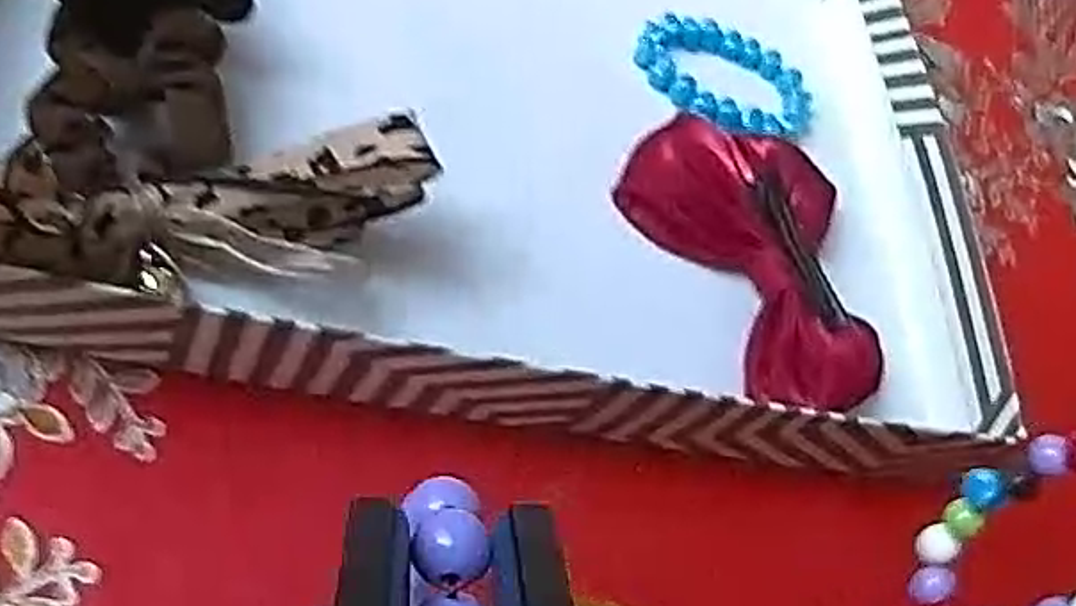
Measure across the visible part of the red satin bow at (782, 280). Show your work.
Physical span: about 10.7 cm
Edges: (671, 120), (864, 398)
Span in the image = sqrt((864 - 671)^2 + (398 - 120)^2) = 338 px
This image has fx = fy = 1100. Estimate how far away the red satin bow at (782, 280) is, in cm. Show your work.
Depth = focal length * physical span / span in the image = 1100 * 10.7 / 338 = 34.8 cm
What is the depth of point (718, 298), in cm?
33.4
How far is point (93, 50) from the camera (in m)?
0.277
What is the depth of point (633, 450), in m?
0.296
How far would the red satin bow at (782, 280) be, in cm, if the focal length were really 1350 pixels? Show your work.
Depth = focal length * physical span / span in the image = 1350 * 10.7 / 338 = 42.7 cm
